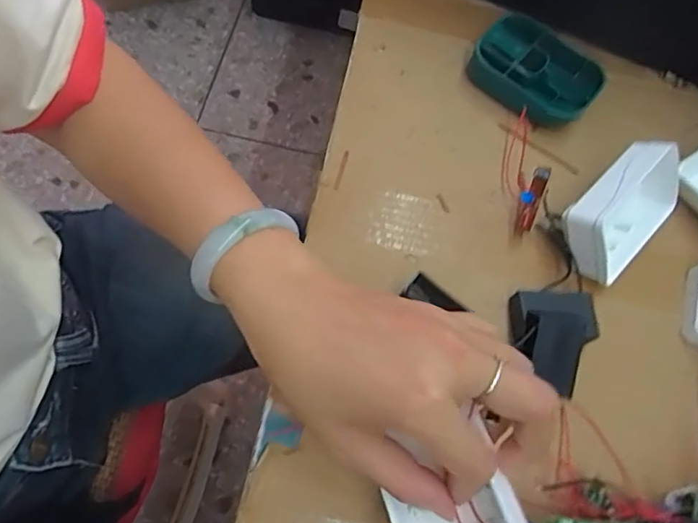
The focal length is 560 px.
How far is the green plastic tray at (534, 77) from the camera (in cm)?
42.1
